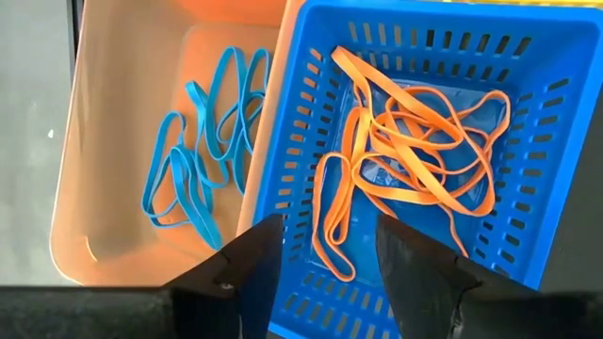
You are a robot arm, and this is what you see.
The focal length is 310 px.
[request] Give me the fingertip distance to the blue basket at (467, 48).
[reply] 9.7 centimeters, roughly.
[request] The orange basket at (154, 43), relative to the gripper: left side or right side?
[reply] I'd say left.
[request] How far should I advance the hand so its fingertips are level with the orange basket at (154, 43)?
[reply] 13.0 centimeters ahead.
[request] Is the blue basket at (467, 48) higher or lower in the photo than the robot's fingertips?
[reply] The blue basket at (467, 48) is higher in the photo.
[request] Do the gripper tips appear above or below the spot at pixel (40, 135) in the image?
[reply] In the image, the gripper tips are below the spot at pixel (40, 135).
